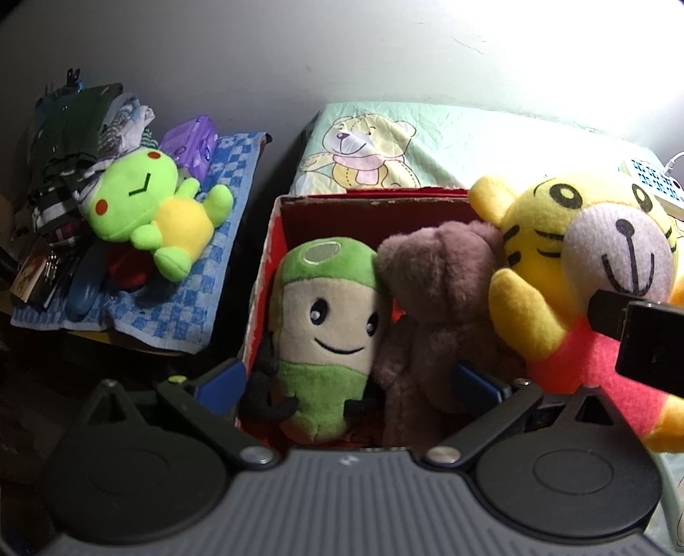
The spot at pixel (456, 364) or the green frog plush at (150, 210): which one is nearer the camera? The closer one is the spot at pixel (456, 364).
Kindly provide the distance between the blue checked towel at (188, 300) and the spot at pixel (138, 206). That's roughly 129 millimeters.
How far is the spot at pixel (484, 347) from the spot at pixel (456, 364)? That's roughly 36 millimeters.
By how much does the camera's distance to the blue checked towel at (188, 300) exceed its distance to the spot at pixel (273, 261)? Approximately 146 millimeters.
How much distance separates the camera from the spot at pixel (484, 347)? The camera is 153 millimeters from the spot at pixel (484, 347).
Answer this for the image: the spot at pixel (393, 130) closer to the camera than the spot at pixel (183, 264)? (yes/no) No
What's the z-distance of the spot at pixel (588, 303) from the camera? It's 113 millimeters away.
